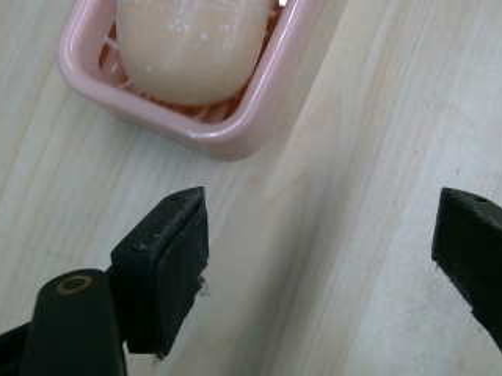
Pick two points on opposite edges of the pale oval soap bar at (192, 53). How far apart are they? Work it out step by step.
Physical span ~ 5.2 cm
Endpoints: (120, 53), (259, 53)
Span in pixels = 259 - 120 = 139 px
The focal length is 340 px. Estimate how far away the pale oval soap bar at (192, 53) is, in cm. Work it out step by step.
Distance from the camera = focal length * physical span / span in pixels = 340 * 5.2 / 139 = 12.7 cm
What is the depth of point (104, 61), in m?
0.145
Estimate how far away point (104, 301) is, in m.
0.060
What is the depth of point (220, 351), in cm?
15.6
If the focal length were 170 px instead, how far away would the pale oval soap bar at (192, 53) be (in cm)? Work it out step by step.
Distance from the camera = focal length * physical span / span in pixels = 170 * 5.2 / 139 = 6.4 cm
